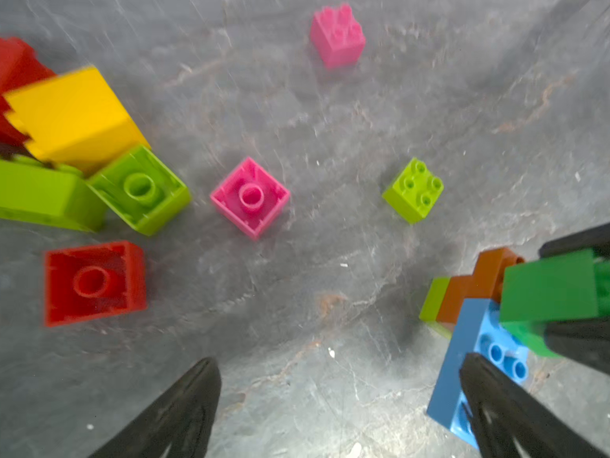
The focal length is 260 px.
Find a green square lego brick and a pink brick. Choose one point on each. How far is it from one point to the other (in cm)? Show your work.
Green square lego brick: at (140, 188), depth ~ 14.1 cm
Pink brick: at (336, 34), depth ~ 19.8 cm
Offset in the image plane ~ 15.6 cm
Depth offset = 19.8 - 14.1 = 5.7 cm
Total distance = sqrt(offset in the image plane**2 + depth offset**2) = sqrt(15.6**2 + 5.7**2) = 16.6 cm
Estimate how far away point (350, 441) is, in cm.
15.9
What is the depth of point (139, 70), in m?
0.171
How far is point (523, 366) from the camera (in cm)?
13.4
